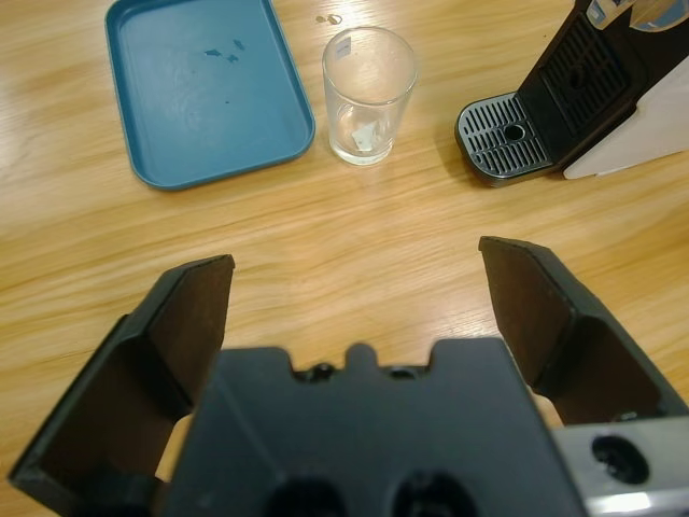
- Give me the width of the grate @ [582, 75], please.
[A] 6 cm
[B] 3 cm
- [A]
- Quick one: depth of the blue tray @ [211, 97]?
[A] 60 cm
[B] 31 cm
- [B]
- What's the z-distance of the grate @ [582, 75] from the camera?
[A] 8 cm
[B] 14 cm
[C] 5 cm
[D] 24 cm
- [D]
